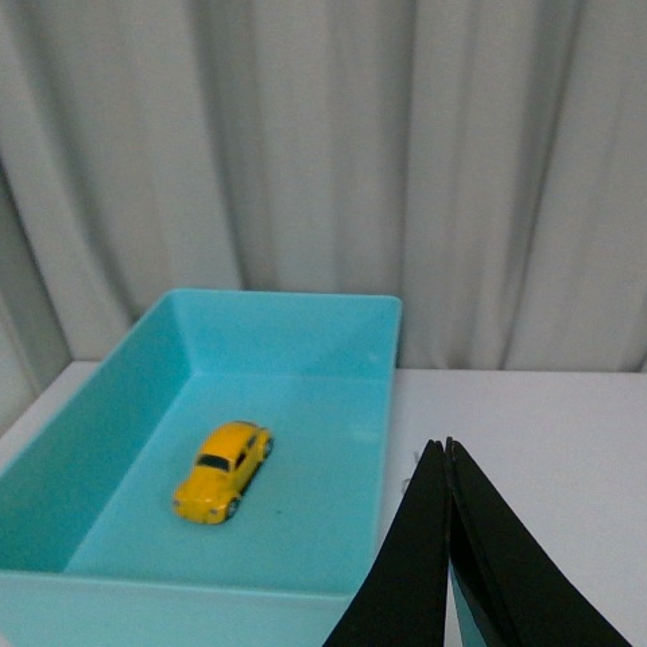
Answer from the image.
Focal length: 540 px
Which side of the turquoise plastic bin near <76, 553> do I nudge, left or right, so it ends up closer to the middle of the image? Left
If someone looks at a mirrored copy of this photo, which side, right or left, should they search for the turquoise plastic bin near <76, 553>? Right
